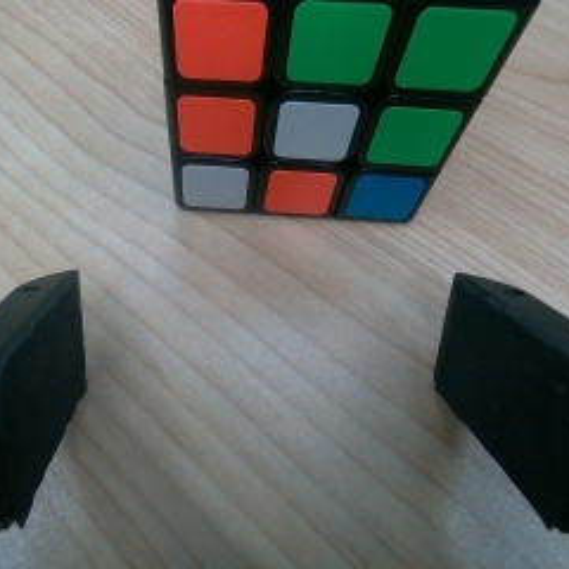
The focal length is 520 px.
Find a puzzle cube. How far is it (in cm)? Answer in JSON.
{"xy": [342, 107], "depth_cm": 9.2}
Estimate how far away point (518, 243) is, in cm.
11.8
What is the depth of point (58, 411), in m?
0.076
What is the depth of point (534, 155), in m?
0.131
